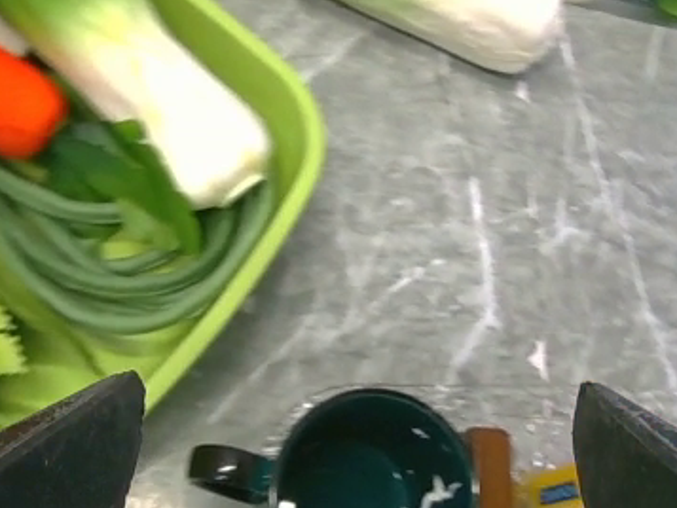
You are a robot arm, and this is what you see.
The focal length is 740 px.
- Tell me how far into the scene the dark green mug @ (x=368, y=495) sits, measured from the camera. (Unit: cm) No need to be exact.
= 37
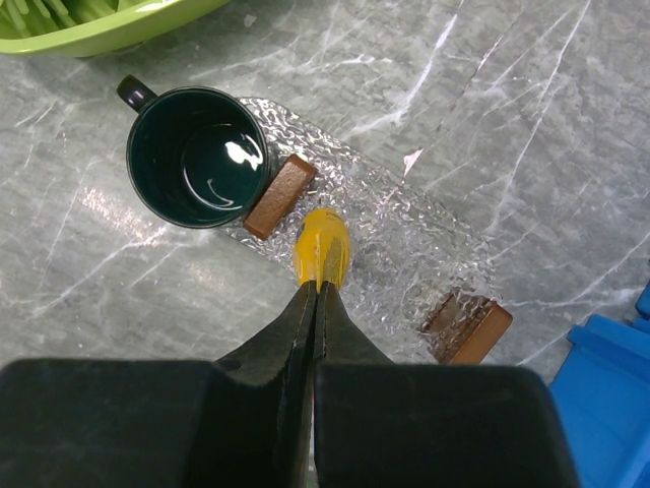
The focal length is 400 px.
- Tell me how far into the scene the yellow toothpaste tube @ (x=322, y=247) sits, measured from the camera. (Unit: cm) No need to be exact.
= 15
